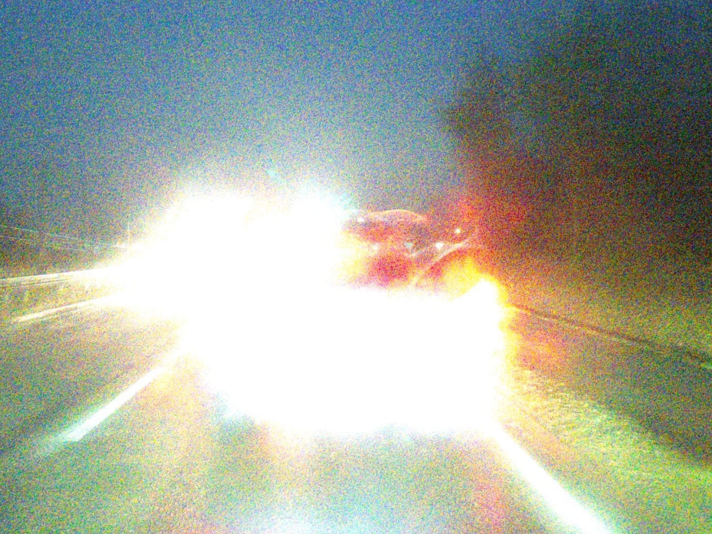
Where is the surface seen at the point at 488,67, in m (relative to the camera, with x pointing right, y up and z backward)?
(6.33, 9.10, -40.75)

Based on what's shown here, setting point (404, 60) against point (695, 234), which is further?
point (695, 234)

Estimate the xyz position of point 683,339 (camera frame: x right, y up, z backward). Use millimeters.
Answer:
(5786, -1223, -15228)

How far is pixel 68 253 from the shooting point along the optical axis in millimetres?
51637

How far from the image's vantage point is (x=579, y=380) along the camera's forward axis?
948 centimetres

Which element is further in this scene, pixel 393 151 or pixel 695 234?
pixel 695 234

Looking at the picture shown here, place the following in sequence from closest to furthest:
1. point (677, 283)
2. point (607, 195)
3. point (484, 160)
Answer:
point (677, 283)
point (607, 195)
point (484, 160)

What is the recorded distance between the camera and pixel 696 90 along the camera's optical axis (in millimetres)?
19323

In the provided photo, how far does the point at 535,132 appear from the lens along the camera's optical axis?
33.8 m

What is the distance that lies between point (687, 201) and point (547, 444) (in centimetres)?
1490

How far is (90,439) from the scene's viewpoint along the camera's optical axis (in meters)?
6.94

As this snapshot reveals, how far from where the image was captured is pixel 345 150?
19.0 feet

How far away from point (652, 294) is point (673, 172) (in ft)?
11.3

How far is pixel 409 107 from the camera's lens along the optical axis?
18.9 feet

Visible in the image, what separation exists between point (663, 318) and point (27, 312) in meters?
12.9

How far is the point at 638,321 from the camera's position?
59.2 feet

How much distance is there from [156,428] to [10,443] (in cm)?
119

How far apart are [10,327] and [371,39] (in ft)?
38.7

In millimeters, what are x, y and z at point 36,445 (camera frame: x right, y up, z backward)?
(-2507, -1332, -6658)

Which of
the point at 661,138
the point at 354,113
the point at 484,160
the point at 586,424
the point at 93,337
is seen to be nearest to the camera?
the point at 354,113

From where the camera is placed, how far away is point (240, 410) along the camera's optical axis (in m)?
5.79

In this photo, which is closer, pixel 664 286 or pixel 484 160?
pixel 664 286

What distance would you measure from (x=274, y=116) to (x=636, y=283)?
17.3 meters
